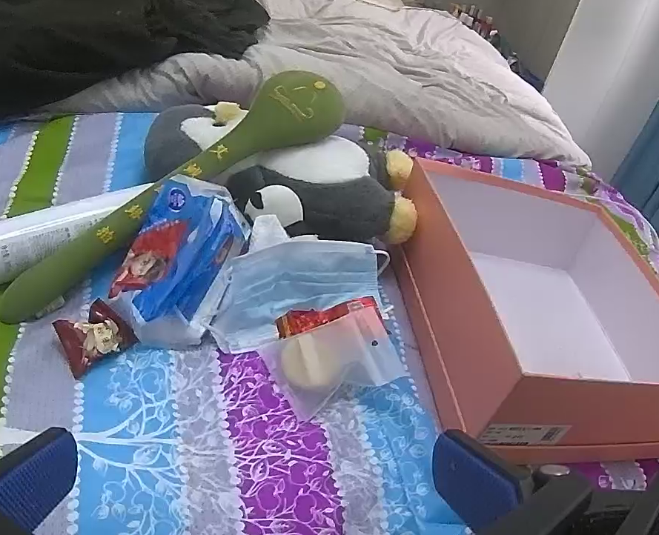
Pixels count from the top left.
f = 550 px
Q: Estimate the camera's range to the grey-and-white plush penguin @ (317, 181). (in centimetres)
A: Approx. 59.3 cm.
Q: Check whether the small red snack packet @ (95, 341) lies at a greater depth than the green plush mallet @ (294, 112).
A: No.
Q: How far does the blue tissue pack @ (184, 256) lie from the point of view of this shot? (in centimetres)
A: Approx. 46.4 cm.
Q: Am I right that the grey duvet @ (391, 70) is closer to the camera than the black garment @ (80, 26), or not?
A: No.
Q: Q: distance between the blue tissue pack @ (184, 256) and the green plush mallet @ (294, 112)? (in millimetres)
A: Approx. 228 mm.
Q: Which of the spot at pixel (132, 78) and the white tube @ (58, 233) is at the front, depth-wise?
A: The white tube @ (58, 233).
